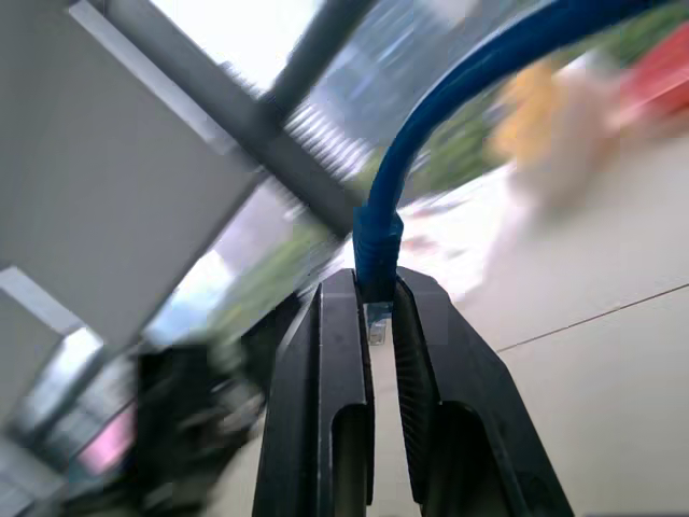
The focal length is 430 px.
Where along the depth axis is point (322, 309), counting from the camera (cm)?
About 7.9 centimeters.
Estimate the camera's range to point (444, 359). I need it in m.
About 0.066 meters.
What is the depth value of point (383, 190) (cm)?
About 8.2 centimeters.
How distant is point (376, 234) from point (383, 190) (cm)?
About 0.9 centimeters.
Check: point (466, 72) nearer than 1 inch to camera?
No.
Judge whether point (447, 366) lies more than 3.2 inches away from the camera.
No.
